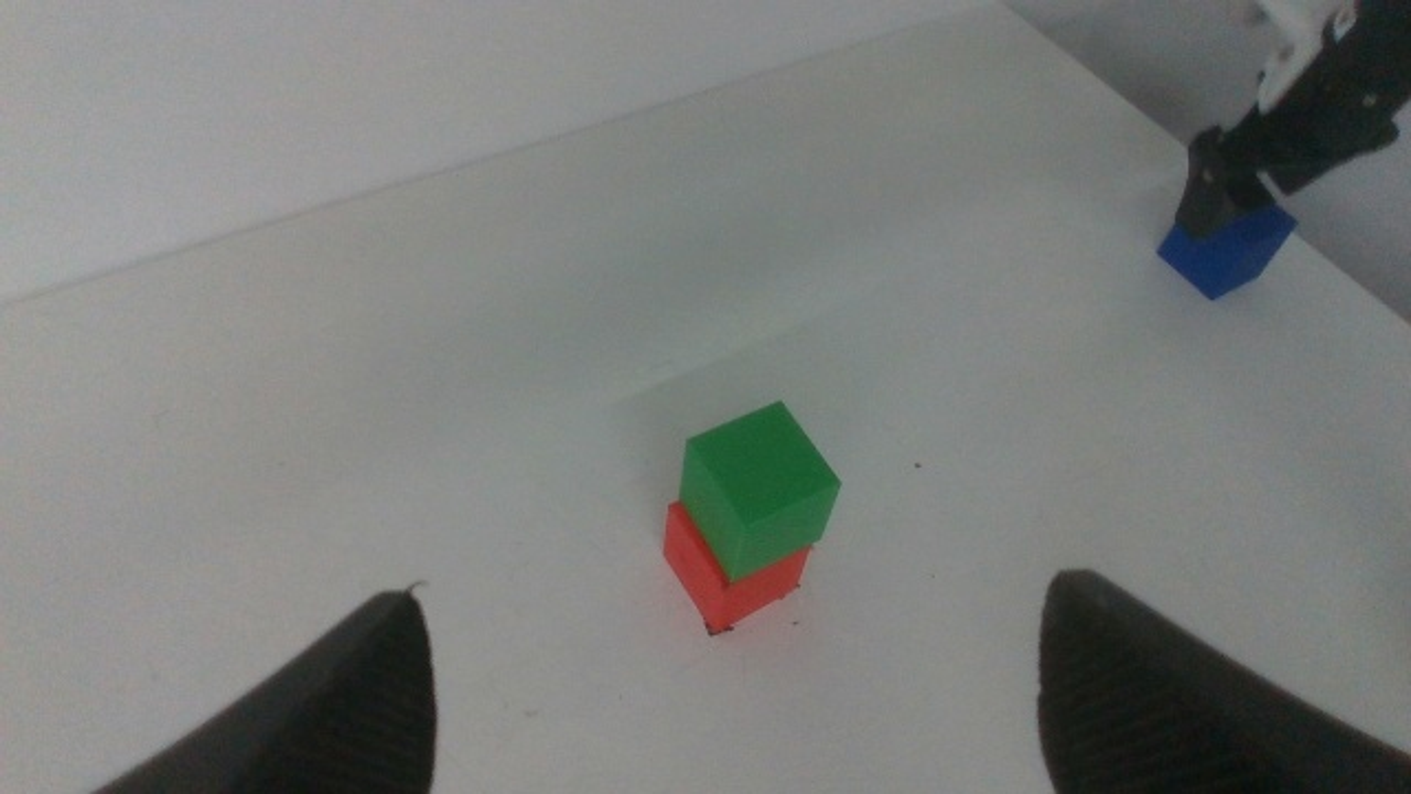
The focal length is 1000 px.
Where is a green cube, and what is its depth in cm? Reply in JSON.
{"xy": [761, 484], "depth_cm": 42.3}
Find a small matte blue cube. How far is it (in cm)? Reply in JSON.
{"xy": [1222, 261], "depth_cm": 64.7}
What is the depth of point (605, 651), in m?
0.483
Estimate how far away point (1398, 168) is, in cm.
73.4
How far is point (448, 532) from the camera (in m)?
0.517
